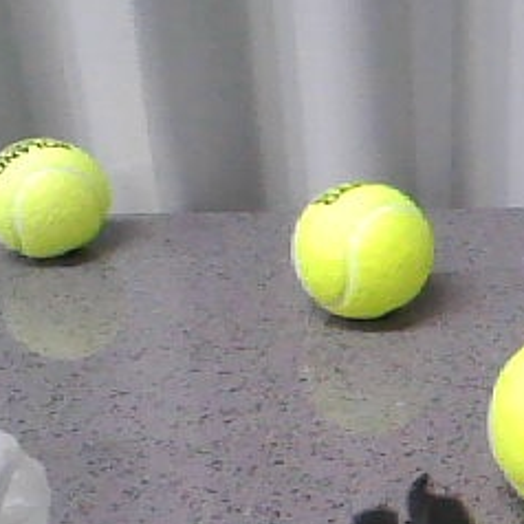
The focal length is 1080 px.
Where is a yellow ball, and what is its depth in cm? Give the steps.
Location: (362, 241)
Opposite edges: (293, 250), (432, 250)
Size in pixels = 432 - 293 = 139 px
Physical size ≈ 6.7 cm
Depth = focal length × physical size / size in pixels = 1080 × 6.7 / 139 = 52.1 cm
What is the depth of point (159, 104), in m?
0.651
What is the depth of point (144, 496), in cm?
40.6
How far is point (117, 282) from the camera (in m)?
0.595
